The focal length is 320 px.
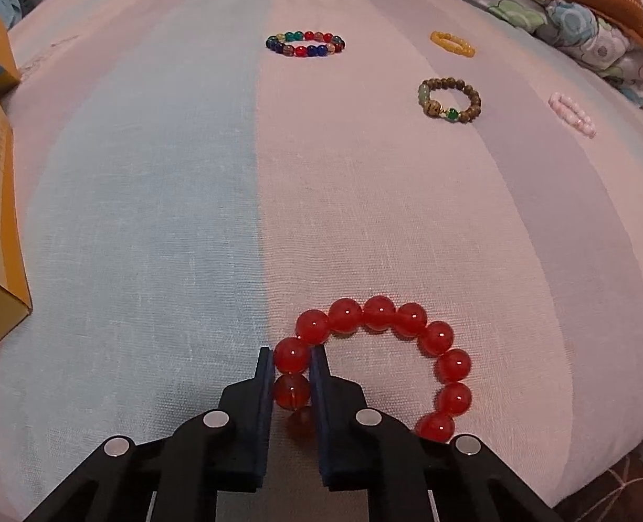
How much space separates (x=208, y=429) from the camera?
68 millimetres

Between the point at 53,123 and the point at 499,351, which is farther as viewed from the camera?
the point at 53,123

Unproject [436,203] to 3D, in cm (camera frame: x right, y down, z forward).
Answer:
(6.1, -3.1, 16.3)

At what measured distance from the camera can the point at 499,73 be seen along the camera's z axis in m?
0.284

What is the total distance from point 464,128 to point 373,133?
7.4 centimetres

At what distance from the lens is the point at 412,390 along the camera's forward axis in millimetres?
118

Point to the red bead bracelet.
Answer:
[398, 352]

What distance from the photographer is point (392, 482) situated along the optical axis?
54 mm

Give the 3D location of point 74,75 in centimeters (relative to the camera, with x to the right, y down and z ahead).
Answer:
(-25.5, -20.8, 22.6)

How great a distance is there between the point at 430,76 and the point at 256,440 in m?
0.287

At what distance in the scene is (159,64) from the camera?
0.221 m

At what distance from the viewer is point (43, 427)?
0.291ft

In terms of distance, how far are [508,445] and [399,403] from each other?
0.197 feet

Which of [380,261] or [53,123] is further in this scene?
[53,123]

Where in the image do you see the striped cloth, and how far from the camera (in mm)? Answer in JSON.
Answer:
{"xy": [135, 200], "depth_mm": 146}

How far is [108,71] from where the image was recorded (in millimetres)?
220

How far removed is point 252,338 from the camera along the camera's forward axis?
0.122 meters

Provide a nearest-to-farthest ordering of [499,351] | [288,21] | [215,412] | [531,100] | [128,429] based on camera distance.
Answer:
[215,412]
[128,429]
[499,351]
[531,100]
[288,21]

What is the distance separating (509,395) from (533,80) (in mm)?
395
